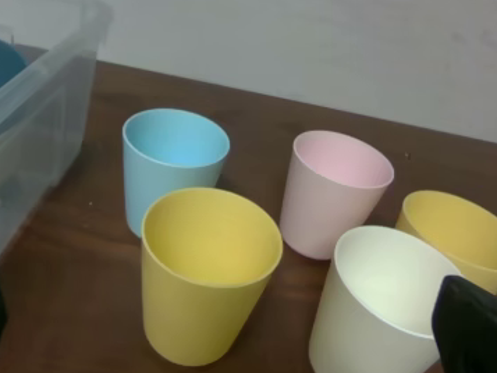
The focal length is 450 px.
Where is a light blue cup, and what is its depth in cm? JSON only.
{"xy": [177, 146], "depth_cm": 35.5}
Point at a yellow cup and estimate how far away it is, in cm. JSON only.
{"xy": [210, 237], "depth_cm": 28.0}
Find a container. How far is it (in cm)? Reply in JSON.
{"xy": [7, 153], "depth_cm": 26.6}
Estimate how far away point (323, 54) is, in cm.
58.0
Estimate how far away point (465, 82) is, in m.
0.58
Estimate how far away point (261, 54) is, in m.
0.59
